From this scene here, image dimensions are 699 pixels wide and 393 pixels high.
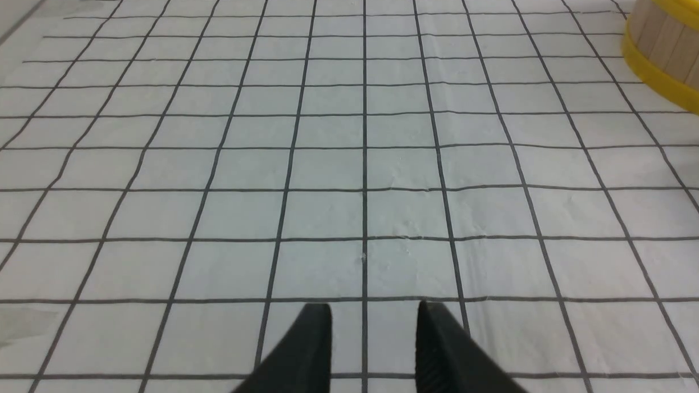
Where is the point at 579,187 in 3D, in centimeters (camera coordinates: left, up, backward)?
(-13.5, 0.5, -30.2)

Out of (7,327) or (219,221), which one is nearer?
(7,327)

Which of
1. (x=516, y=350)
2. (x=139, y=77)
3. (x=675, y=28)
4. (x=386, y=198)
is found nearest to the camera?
(x=516, y=350)

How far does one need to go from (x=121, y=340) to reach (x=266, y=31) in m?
0.302

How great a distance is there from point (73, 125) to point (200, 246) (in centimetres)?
14.8

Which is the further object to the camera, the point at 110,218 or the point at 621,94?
the point at 621,94

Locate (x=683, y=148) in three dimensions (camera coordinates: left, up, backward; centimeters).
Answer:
(-21.4, 3.1, -33.0)

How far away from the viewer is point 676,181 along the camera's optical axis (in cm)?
30.6

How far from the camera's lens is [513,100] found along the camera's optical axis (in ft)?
1.218

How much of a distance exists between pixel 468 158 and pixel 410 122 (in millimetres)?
50

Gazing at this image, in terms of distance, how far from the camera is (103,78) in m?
0.385

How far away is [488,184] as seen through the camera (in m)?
0.303

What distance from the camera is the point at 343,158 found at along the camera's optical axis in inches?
12.60

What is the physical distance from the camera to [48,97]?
0.365 m

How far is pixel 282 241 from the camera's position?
269 millimetres

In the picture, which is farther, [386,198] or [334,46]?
[334,46]

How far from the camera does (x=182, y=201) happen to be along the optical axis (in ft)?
0.953

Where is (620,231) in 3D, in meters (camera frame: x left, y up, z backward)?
(-0.146, -0.019, -0.277)

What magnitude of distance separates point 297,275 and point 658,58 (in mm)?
292

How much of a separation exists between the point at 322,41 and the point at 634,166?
0.256m

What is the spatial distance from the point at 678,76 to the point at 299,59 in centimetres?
27.0

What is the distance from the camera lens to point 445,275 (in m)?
0.253

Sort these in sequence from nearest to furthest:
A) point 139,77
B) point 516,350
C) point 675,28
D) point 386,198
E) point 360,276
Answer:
point 516,350 → point 360,276 → point 386,198 → point 675,28 → point 139,77
